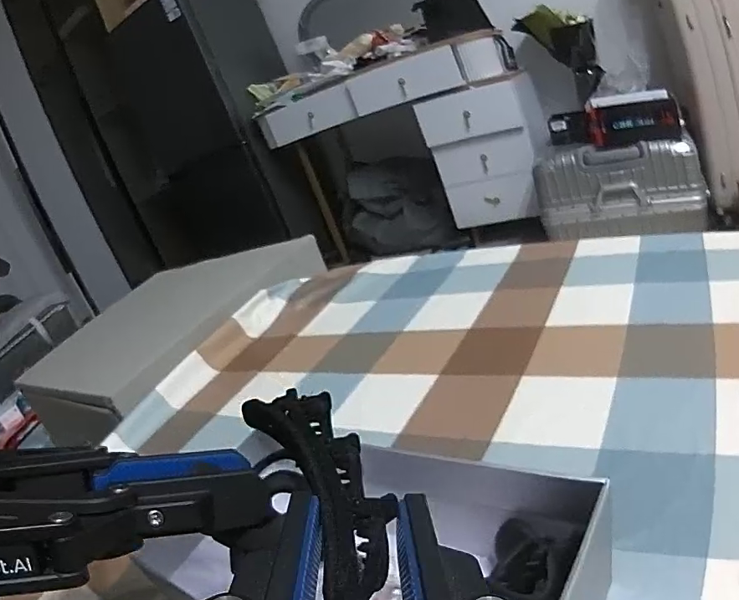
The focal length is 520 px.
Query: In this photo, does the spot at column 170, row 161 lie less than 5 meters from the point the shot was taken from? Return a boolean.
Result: true
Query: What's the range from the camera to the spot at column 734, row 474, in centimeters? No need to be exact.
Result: 19 centimeters
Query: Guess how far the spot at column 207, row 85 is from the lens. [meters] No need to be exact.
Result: 1.86 meters
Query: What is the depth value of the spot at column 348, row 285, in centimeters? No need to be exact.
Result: 60 centimeters
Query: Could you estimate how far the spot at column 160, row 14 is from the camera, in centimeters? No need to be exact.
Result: 176 centimeters
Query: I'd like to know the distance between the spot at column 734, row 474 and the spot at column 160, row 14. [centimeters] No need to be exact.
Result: 225 centimeters
